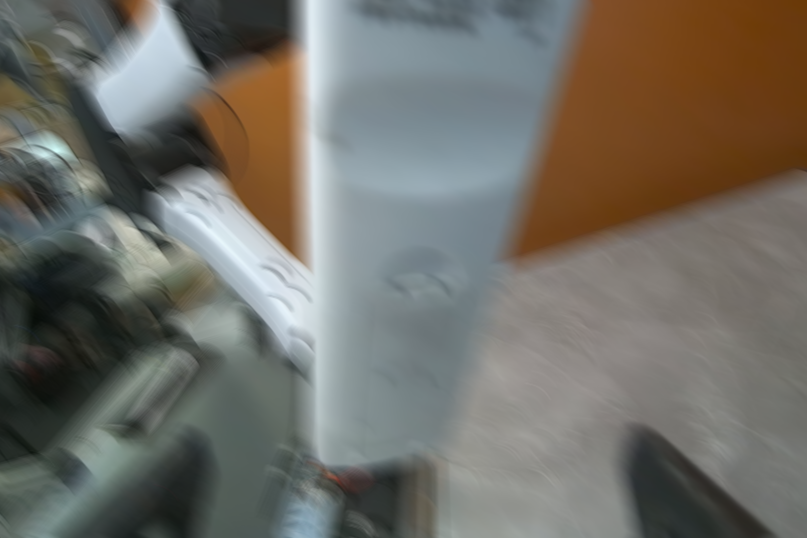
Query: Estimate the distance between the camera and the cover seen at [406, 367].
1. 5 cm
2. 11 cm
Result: 2. 11 cm
